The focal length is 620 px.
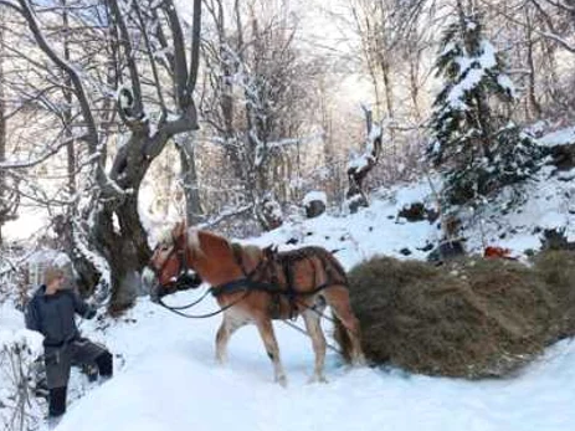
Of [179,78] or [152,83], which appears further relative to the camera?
[152,83]

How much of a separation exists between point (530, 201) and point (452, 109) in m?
2.29

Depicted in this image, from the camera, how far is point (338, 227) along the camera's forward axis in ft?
48.4

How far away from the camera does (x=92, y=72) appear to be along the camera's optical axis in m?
14.4

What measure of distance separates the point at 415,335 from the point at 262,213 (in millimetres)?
11642

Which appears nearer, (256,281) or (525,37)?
(256,281)

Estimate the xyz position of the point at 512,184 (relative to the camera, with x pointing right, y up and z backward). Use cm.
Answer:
(420, 57, -1189)

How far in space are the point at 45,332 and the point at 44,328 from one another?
0.04 m

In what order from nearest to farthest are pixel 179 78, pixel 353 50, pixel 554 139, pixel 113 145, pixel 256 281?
pixel 256 281 < pixel 179 78 < pixel 554 139 < pixel 113 145 < pixel 353 50

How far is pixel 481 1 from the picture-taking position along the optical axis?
14308 mm

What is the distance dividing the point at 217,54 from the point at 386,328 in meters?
10.8

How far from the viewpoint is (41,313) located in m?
6.64

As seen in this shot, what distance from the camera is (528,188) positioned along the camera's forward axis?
39.6 feet

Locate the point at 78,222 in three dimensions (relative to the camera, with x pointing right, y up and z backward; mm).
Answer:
(-3858, -137, -11200)

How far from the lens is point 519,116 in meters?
26.0

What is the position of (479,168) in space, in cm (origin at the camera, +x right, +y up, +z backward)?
(359, 87, -1184)

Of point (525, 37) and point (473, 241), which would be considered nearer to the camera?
point (473, 241)

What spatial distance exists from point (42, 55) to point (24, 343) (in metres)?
10.2

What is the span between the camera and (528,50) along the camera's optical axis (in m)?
20.2

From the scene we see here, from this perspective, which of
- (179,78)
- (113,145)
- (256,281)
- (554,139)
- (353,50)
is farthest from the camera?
(353,50)

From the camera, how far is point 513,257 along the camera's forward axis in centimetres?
769

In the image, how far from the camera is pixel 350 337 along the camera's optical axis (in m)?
6.58

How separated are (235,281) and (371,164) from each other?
1120 cm
